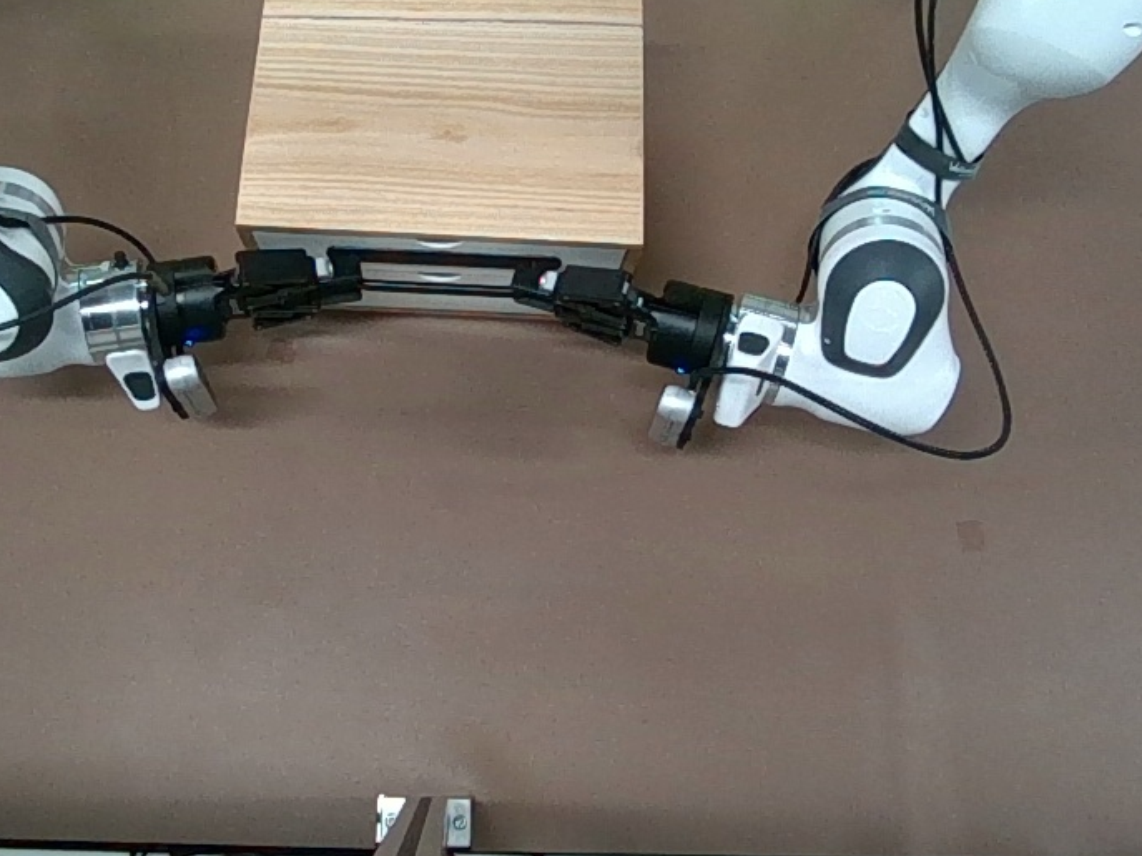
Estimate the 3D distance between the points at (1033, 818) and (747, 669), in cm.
27.5
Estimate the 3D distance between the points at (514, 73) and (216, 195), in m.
0.375
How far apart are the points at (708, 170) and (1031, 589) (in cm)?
52.1
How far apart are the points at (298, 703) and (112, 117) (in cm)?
65.7
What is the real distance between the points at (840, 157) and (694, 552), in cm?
46.5
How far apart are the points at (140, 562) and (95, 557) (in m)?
0.044
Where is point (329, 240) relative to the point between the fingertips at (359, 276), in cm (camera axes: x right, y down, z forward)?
-2.4, -3.1, -2.1
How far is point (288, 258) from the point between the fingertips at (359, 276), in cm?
7.7
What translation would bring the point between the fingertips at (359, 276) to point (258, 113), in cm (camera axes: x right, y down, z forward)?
-8.9, -14.3, -0.6
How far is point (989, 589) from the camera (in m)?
1.030
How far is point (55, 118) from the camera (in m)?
1.199
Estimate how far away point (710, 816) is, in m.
0.967
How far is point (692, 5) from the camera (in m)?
1.242
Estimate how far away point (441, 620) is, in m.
1.023
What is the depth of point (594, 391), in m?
1.098
